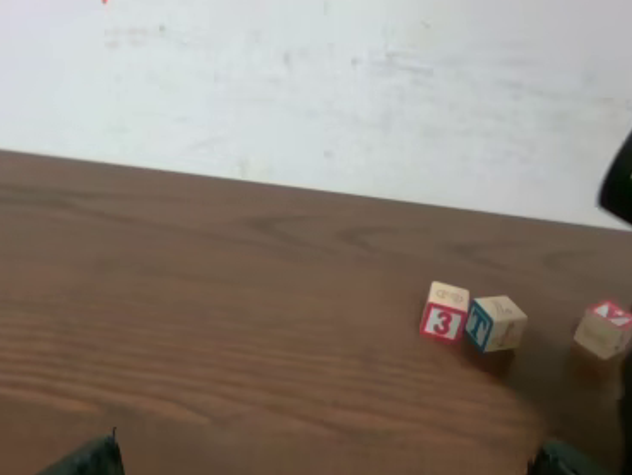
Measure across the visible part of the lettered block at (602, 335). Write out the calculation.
True size ≈ 3.9 cm
Endpoints: (593, 352), (618, 307)
Apparent size = √((618 − 593)² + (352 − 307)²) = 51 px
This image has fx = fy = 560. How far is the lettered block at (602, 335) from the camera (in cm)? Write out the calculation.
Distance = focal length × true size / apparent size = 560 × 3.9 / 51 = 42.8 cm
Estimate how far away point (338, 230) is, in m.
0.538
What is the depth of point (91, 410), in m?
0.310
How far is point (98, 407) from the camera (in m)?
0.312
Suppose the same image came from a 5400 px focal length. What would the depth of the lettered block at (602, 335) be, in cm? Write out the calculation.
Distance = focal length × true size / apparent size = 5400 × 3.9 / 51 = 412.9 cm
